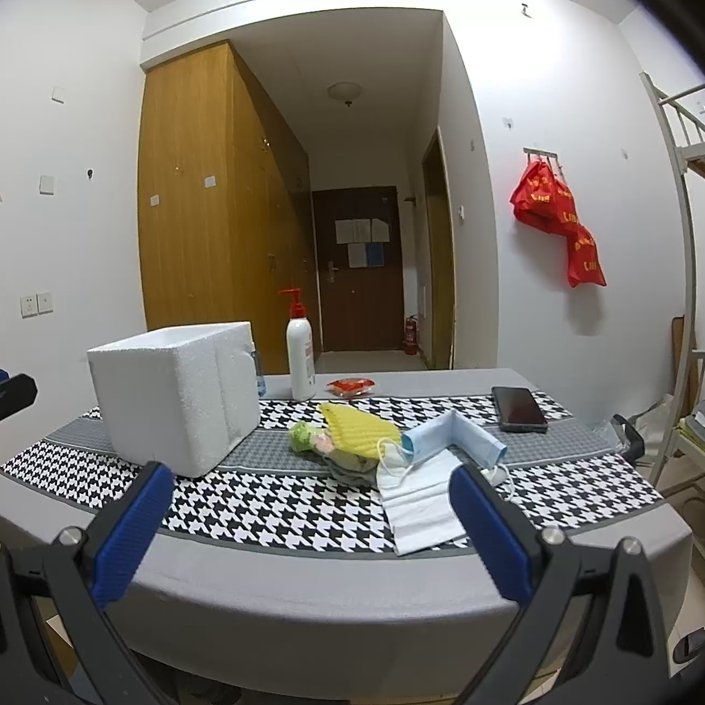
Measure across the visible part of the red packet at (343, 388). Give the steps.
Physical size ≈ 8.5 cm
Edge pixels: (327, 389), (372, 388)
Apparent size = √((372 - 327)² + (389 - 388)²) = 45 px
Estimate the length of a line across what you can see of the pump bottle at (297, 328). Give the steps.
Physical size ≈ 20.4 cm
Edge pixels: (294, 287), (304, 399)
Apparent size = √((304 - 294)² + (399 - 287)²) = 112 px
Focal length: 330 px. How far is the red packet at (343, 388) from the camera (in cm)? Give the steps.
Distance = focal length × physical size / apparent size = 330 × 8.5 / 45 = 62.3 cm
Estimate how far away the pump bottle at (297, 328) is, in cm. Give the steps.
Distance = focal length × physical size / apparent size = 330 × 20.4 / 112 = 60.1 cm
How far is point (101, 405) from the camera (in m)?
0.392
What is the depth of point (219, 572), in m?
0.232
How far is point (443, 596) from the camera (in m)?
0.188
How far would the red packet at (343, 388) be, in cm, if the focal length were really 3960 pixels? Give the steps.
Distance = focal length × physical size / apparent size = 3960 × 8.5 / 45 = 748.0 cm
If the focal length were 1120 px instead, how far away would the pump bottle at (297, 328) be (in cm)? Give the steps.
Distance = focal length × physical size / apparent size = 1120 × 20.4 / 112 = 204.0 cm
